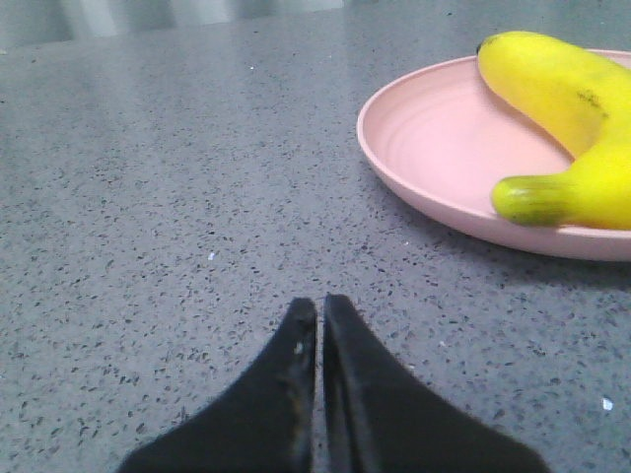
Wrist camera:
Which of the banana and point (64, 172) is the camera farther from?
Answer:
point (64, 172)
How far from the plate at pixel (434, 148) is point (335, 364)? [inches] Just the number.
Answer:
8.3
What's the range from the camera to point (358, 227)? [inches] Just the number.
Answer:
9.0
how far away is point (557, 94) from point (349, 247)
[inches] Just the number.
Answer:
5.1
